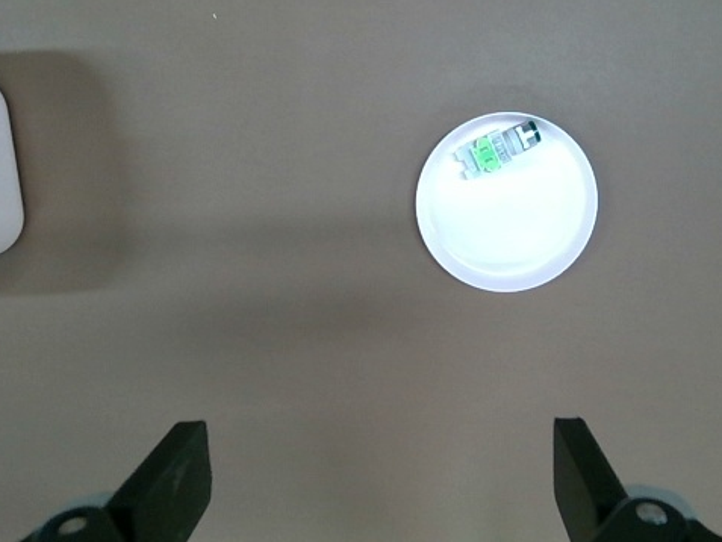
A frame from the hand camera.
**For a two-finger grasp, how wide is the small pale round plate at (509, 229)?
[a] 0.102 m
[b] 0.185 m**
b

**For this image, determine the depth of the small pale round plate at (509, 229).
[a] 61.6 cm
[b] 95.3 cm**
a

